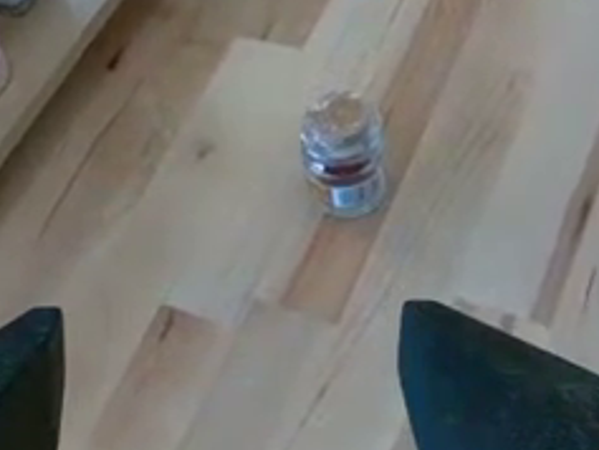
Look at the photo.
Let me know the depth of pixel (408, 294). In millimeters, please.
406 millimeters
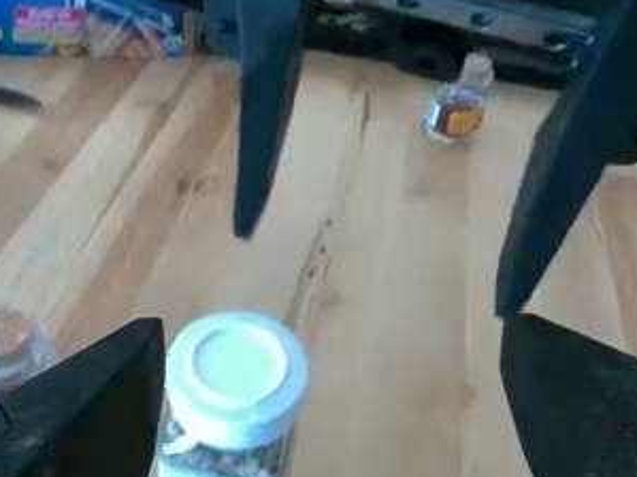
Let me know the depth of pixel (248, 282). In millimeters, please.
392 millimeters
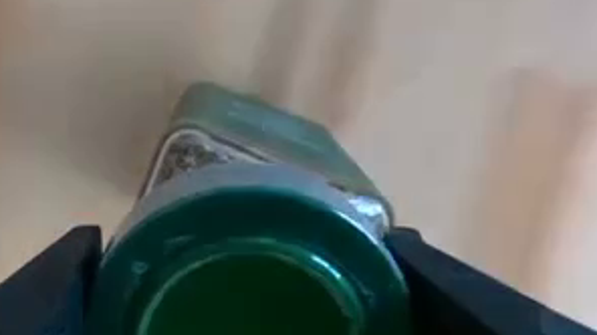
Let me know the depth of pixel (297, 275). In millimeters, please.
81 millimeters
